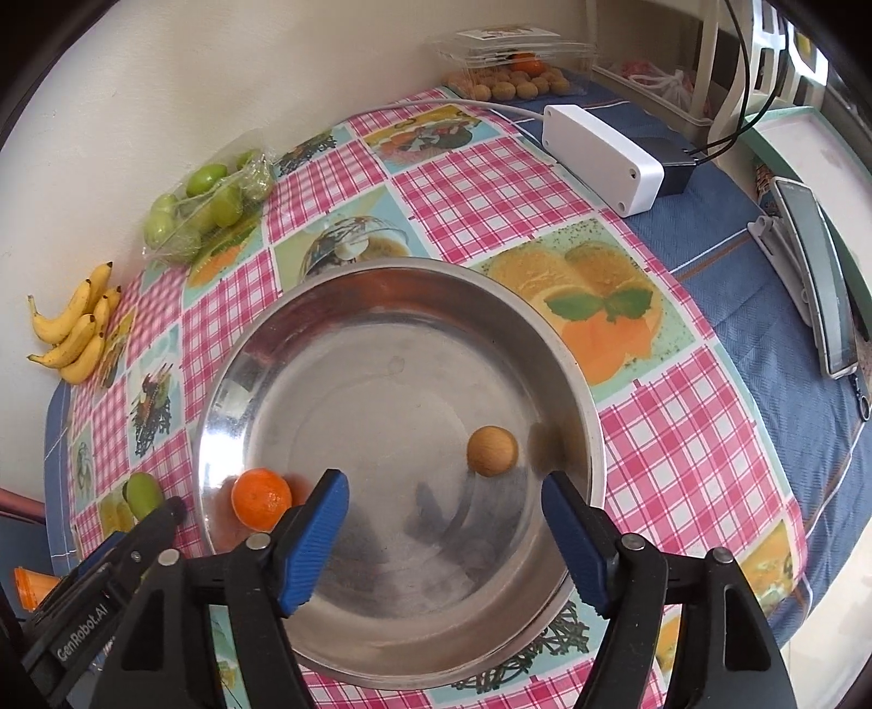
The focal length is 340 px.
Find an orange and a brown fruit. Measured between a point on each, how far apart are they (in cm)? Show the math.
Orange: pixel (260, 498), depth ≈ 15.8 cm
Brown fruit: pixel (492, 450), depth ≈ 15.7 cm
Offset across the image ≈ 12.8 cm
Depth offset = 15.8 - 15.7 = 0.1 cm
Distance = √(offset across the image² + depth offset²) = √(12.8² + 0.1²) = 12.8 cm
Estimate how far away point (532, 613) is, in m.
0.115
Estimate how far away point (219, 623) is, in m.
0.162
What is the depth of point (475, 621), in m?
0.136
